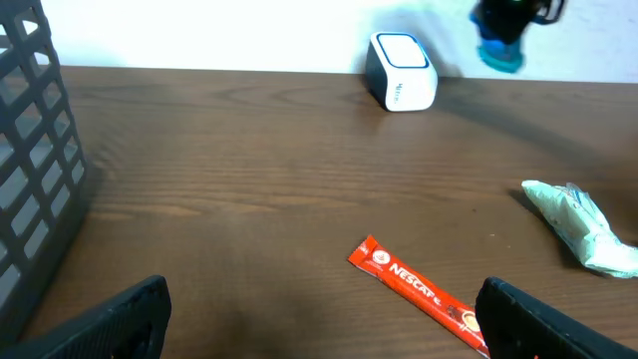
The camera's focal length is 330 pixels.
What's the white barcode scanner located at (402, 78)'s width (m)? 0.119 m
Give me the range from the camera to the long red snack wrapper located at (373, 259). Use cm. 28.0 cm
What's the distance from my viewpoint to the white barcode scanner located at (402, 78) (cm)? 48.5 cm
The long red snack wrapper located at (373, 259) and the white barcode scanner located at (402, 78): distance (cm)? 31.1 cm
